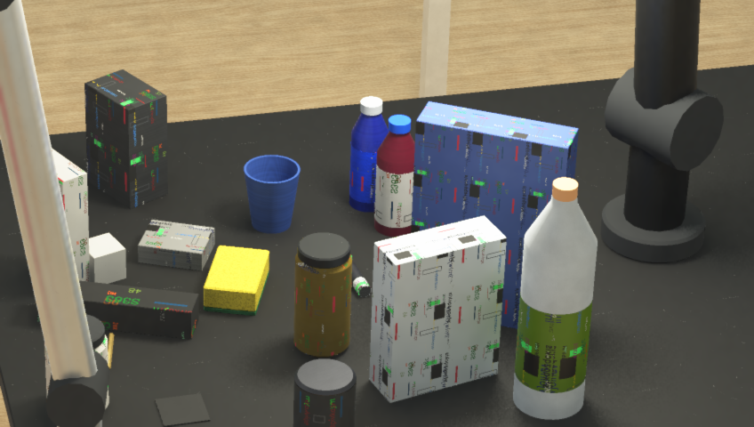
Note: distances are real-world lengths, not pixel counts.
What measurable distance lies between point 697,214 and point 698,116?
18.8cm

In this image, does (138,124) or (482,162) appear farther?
(138,124)

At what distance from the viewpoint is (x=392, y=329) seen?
3154 mm

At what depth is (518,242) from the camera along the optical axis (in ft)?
10.808

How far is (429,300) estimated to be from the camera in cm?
315.8

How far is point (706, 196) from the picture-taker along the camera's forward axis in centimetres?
366.9

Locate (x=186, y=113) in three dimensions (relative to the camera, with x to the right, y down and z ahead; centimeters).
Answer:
(-38.4, -20.1, 520.8)

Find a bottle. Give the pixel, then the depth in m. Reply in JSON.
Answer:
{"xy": [555, 308], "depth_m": 3.107}

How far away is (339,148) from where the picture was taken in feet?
12.312

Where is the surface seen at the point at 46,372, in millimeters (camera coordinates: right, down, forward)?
(-401, 193, 3143)

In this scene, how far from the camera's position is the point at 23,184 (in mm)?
2804

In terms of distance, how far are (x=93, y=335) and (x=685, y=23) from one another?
0.869 m

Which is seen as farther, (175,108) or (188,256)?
(175,108)

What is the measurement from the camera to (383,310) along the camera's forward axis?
3.166 meters

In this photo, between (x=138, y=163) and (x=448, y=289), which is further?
(x=138, y=163)

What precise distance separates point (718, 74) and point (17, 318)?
1231 millimetres

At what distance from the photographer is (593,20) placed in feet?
18.451

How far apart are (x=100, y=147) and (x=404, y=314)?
2.115ft

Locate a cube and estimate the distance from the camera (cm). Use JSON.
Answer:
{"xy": [107, 259], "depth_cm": 340.2}
